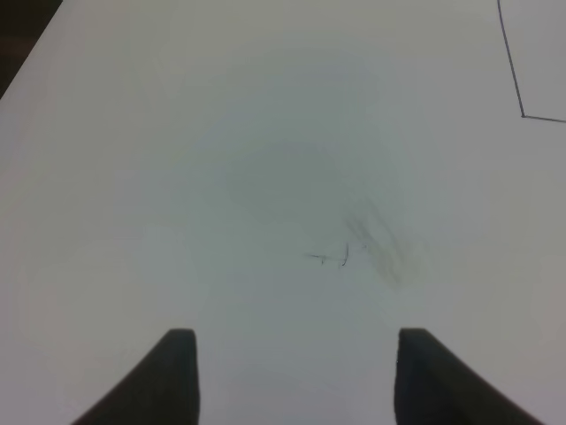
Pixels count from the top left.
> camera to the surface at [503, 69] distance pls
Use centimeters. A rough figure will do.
54 centimeters
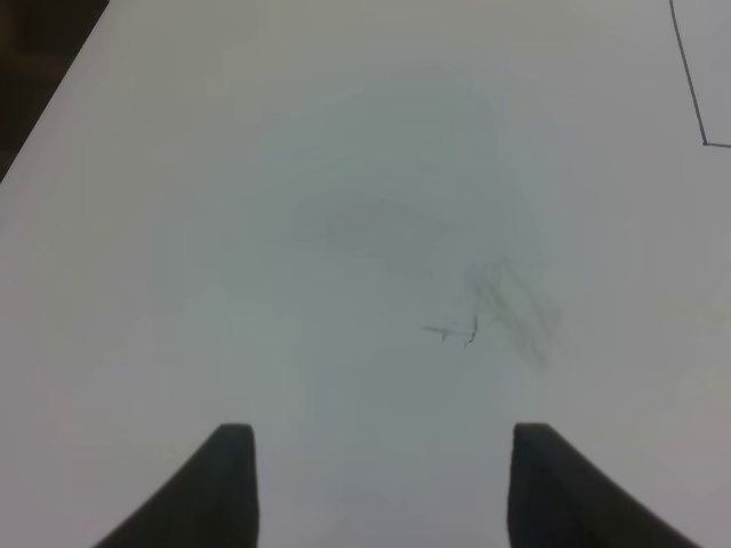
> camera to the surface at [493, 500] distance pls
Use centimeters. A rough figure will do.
35 centimeters
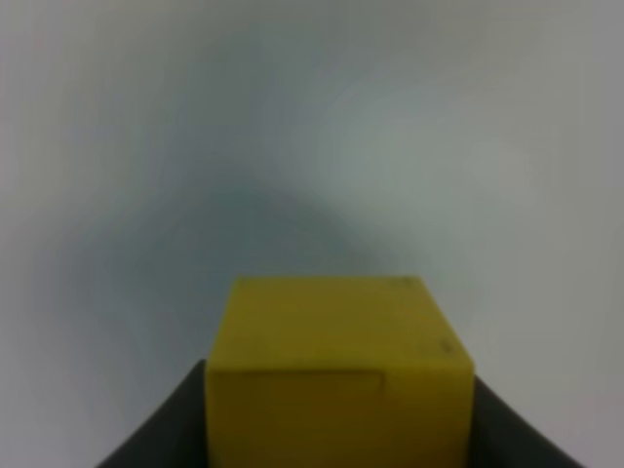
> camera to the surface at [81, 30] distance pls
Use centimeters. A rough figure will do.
21 centimeters
